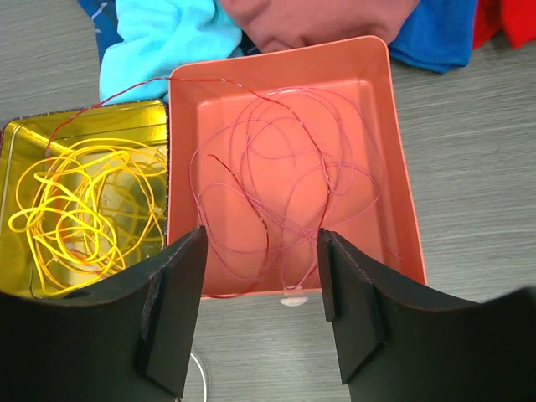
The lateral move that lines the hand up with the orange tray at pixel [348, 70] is 7.5 centimeters right.
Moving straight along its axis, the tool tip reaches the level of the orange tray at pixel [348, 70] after 20.2 centimeters.
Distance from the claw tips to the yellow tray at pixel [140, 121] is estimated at 22.8 centimeters.
